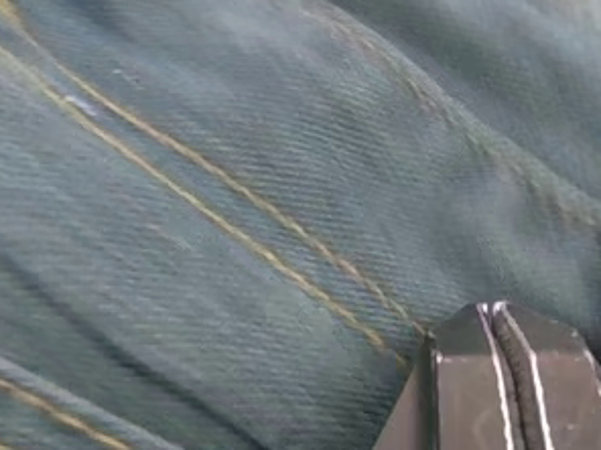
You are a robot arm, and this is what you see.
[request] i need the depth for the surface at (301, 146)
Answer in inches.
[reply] 4.3 in
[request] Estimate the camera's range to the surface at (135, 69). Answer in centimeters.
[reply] 11.2 cm
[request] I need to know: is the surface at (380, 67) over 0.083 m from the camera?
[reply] Yes
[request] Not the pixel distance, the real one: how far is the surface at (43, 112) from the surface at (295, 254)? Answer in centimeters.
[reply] 3.5 cm
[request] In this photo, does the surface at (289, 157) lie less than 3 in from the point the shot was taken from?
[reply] No
